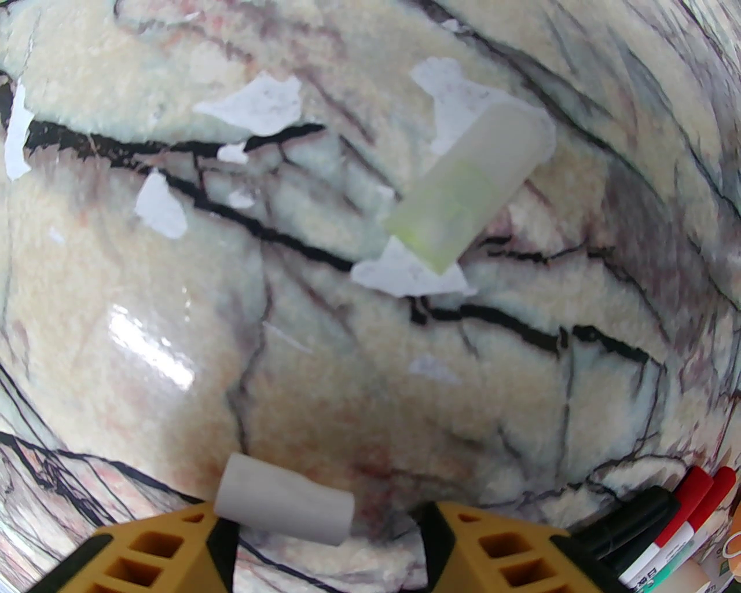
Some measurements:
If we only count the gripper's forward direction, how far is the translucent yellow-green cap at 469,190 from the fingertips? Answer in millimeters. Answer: 16
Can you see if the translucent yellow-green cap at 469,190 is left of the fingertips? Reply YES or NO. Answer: NO
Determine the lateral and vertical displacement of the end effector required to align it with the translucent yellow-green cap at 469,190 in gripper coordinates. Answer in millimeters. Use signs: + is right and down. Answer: [25, -71]
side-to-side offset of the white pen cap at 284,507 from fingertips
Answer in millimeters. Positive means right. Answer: -13
